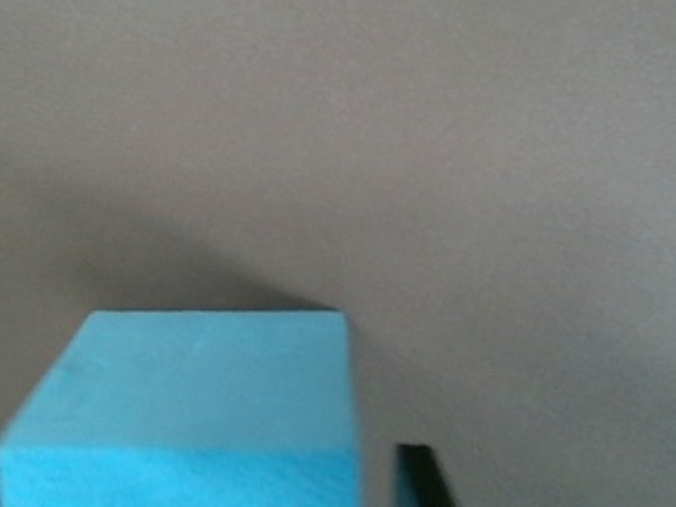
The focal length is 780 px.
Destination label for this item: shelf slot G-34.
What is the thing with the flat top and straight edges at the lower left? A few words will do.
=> A blue block
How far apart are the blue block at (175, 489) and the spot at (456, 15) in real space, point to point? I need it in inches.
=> 4.3
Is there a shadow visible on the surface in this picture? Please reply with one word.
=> Yes
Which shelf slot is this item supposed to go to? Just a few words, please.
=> Shelf slot G-34
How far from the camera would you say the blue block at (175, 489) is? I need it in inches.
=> 4.8
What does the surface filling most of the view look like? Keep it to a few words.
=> A plain, smooth grayish-brown surface
